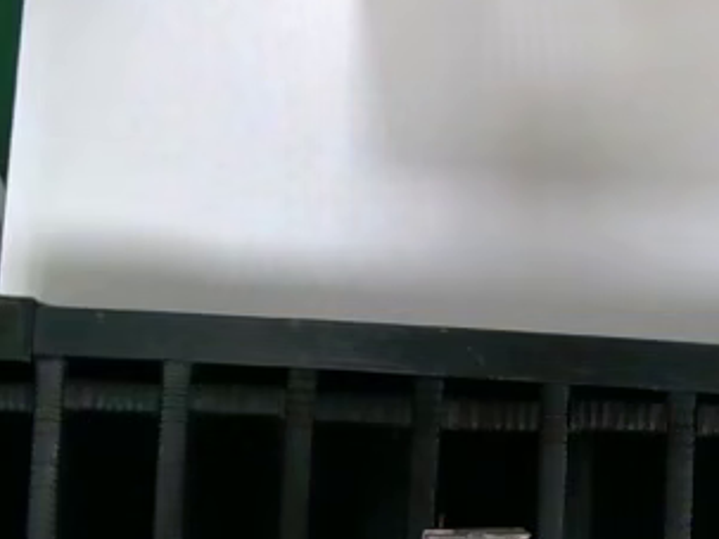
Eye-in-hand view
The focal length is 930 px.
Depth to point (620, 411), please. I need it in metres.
The camera sees point (620, 411) at a depth of 0.274 m.
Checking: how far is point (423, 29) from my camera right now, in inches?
In camera coordinates, point (423, 29) has a depth of 16.7 in.
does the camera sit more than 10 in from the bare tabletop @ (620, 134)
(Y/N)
Y.
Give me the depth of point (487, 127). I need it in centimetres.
The distance between the lens and point (487, 127) is 41.6 cm.
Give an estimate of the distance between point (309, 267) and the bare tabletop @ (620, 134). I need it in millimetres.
From point (309, 267) to the bare tabletop @ (620, 134) it is 150 mm.
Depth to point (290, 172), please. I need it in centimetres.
Measured from the camera, point (290, 172) is 41.8 cm away.
